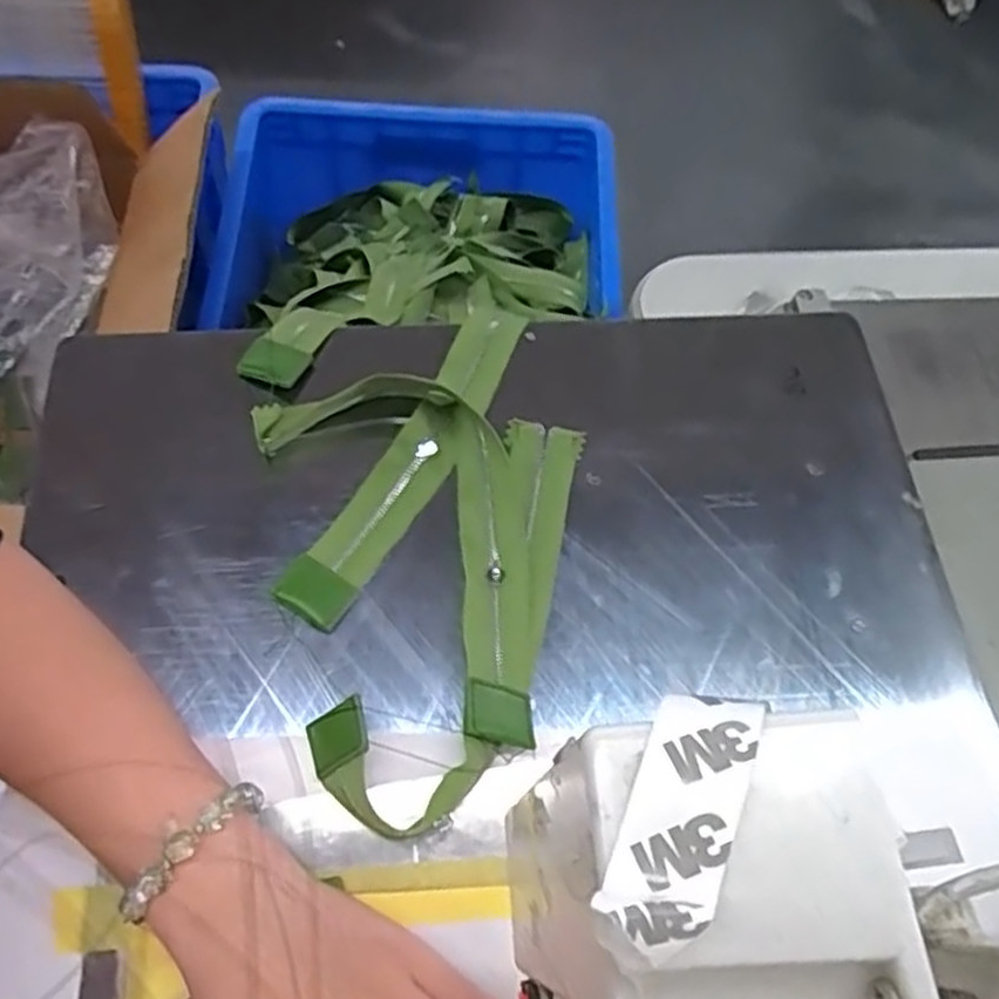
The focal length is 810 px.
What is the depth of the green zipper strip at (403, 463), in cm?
42.7
